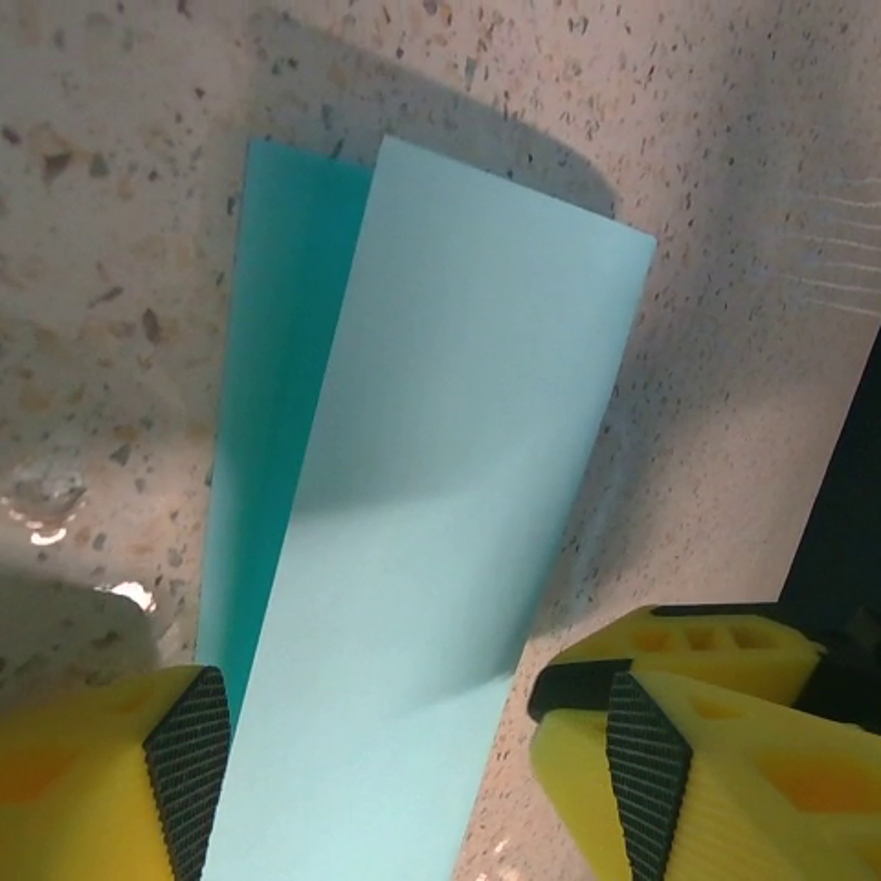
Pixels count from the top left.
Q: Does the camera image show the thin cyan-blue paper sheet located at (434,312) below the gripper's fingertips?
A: no
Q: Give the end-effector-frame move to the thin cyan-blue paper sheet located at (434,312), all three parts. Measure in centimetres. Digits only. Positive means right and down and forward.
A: (+0.2, -4.1, +3.6)
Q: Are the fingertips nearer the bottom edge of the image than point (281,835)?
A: no
